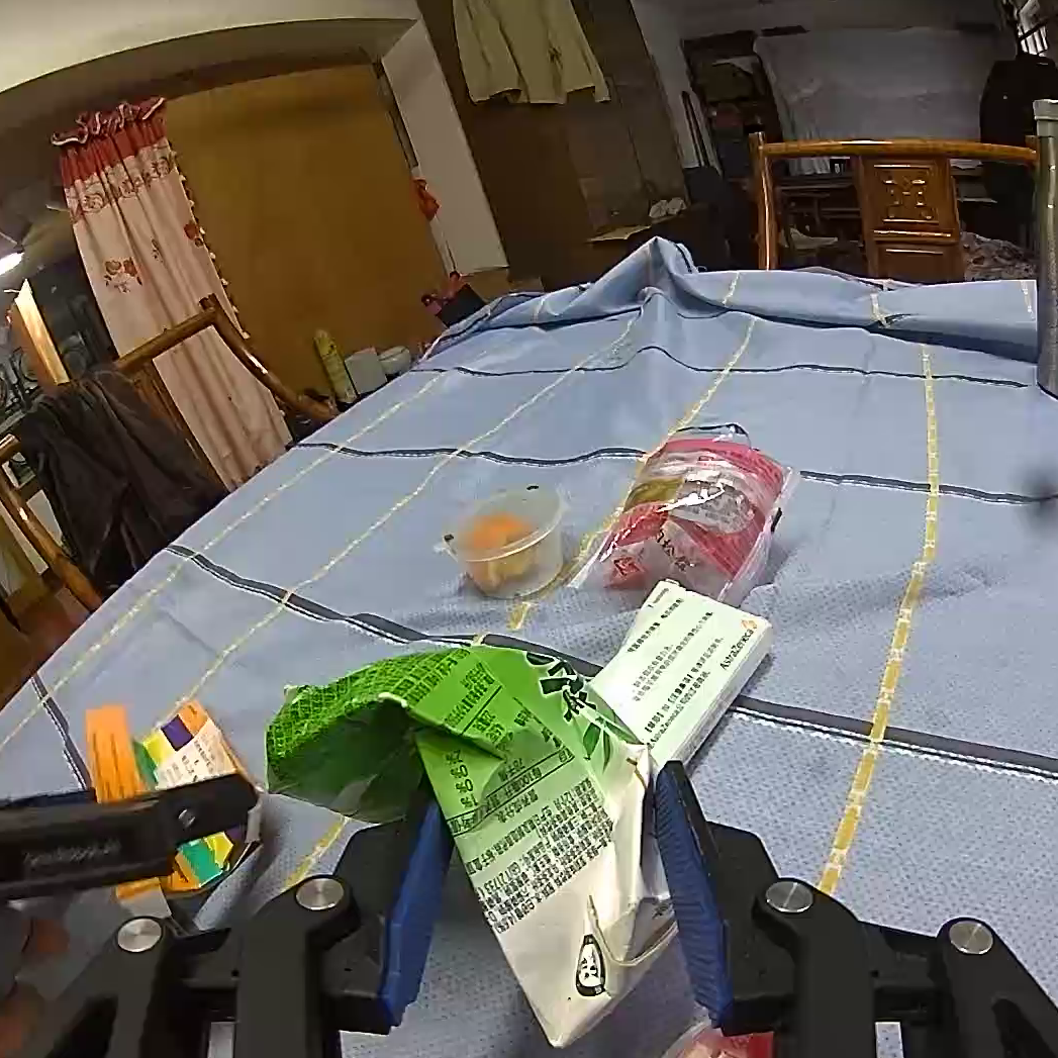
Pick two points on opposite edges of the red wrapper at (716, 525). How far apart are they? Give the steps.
Physical span ≈ 5.9 cm
Endpoints: (626, 498), (770, 542)
Apparent span = √((770 − 626)² + (542 − 498)²) = 151 px
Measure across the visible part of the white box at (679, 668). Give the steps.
Physical span ≈ 4.2 cm
Endpoints: (627, 631), (730, 706)
Apparent span = √((730 − 627)² + (706 − 631)²) = 127 px
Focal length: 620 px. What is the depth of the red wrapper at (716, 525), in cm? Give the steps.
Distance from the camera = focal length × physical span / apparent span = 620 × 5.9 / 151 = 24.2 cm
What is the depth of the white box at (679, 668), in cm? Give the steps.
Distance from the camera = focal length × physical span / apparent span = 620 × 4.2 / 127 = 20.5 cm
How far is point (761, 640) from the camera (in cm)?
19.9
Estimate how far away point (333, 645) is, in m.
0.287
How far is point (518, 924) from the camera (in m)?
0.105
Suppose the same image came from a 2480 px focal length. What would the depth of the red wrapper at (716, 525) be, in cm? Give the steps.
Distance from the camera = focal length × physical span / apparent span = 2480 × 5.9 / 151 = 96.9 cm
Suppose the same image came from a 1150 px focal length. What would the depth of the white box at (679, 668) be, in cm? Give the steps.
Distance from the camera = focal length × physical span / apparent span = 1150 × 4.2 / 127 = 38.0 cm
